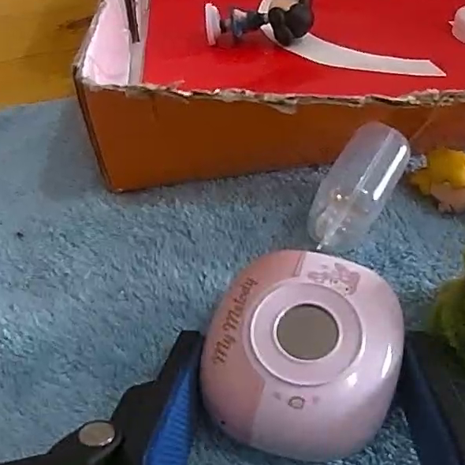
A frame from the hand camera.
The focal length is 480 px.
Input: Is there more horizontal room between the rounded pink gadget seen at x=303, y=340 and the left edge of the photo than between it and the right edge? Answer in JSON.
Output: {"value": "yes"}
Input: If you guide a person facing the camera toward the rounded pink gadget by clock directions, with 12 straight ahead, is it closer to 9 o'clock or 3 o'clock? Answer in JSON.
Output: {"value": "9 o'clock"}
